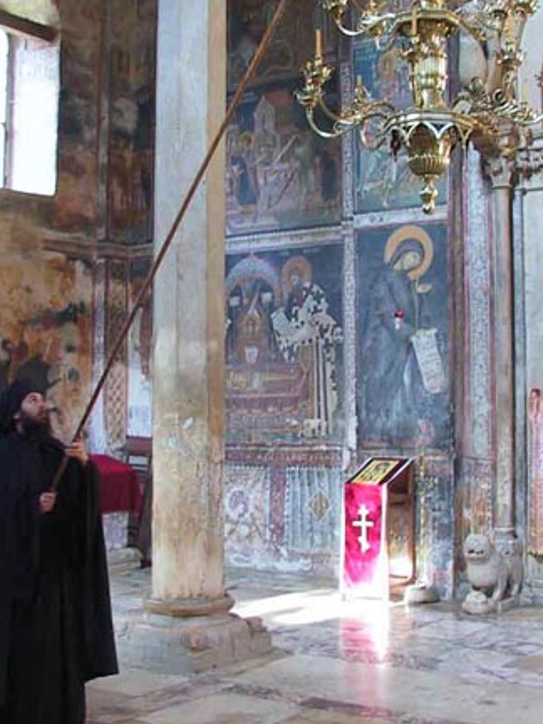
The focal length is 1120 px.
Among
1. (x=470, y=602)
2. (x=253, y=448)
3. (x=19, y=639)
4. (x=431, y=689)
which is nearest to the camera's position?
(x=19, y=639)

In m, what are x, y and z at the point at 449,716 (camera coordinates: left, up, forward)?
(-0.89, -1.76, 5.64)

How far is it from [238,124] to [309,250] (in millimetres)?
1571

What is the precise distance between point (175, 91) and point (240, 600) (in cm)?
434

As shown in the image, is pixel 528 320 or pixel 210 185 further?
pixel 528 320

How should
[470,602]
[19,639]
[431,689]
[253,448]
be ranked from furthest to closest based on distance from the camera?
[253,448] > [470,602] > [431,689] > [19,639]

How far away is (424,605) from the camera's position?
29.6ft

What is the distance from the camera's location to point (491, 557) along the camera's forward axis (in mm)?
8696

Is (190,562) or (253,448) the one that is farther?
(253,448)

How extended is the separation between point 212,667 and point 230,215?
5.70 meters

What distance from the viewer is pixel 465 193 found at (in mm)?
9697

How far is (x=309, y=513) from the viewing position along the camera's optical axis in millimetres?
10580

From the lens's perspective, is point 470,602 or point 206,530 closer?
point 206,530

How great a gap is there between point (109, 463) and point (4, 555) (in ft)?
19.2

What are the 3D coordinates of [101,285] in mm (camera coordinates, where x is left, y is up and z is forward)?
(1818, 815, 11914)

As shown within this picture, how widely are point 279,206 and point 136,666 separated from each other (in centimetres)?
553

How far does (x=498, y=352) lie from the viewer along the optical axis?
945cm

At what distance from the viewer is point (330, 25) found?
35.0 ft

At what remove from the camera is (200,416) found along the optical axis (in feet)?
22.3

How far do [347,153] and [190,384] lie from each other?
4.34 metres

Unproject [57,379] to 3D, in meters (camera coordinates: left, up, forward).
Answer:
(2.21, -0.18, 11.58)

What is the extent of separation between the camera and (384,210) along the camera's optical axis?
10.0 metres

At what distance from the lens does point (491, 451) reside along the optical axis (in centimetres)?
946
